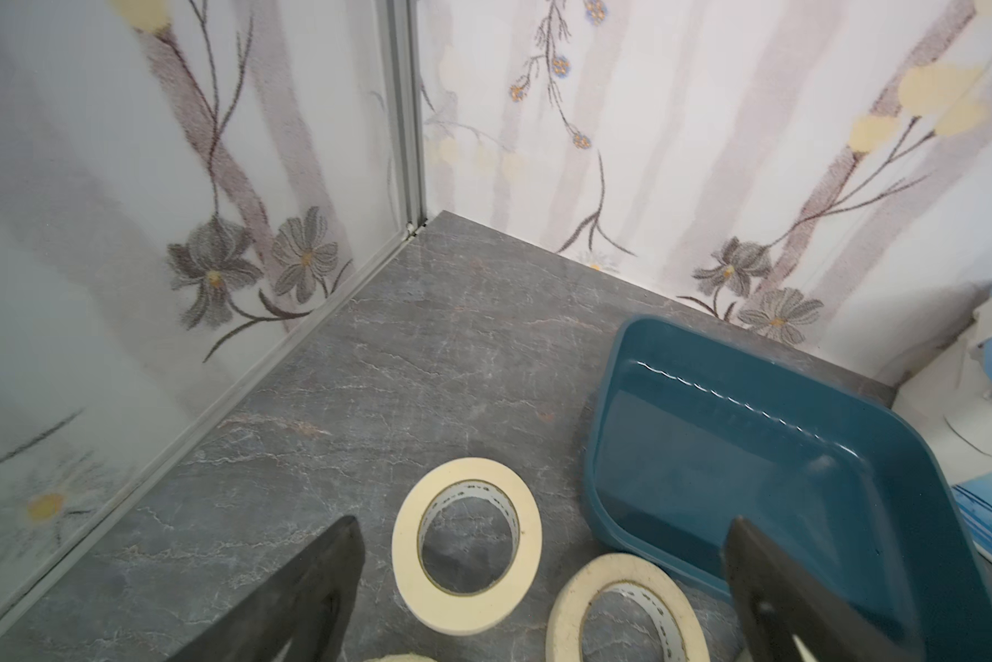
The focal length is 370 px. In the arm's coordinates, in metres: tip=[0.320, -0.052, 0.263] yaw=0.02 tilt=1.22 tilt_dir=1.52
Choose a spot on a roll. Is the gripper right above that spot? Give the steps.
Roll: pixel (450, 612)
Where the gripper would land: (471, 636)
Error right in the image: about -0.017 m
Error up in the image: about 0.011 m
Image right, in the arm's axes = (cos(yaw), sin(yaw)) = (cos(0.02), sin(0.02)) = (1.000, 0.020)
Image up, in the arm's axes = (-sin(yaw), cos(yaw)) = (-0.020, 1.000)
Move = error right * image right + error up * image up = -0.017 * (1.000, 0.020) + 0.011 * (-0.020, 1.000) = (-0.017, 0.011) m
Goal = tip + move = (0.320, -0.052) + (-0.017, 0.011) = (0.303, -0.041) m
Length of the move = sqrt((-0.017)^2 + 0.011^2) = 0.02025 m
Lined up (within 0.02 m)? 0.02025 >= 0.02, so no
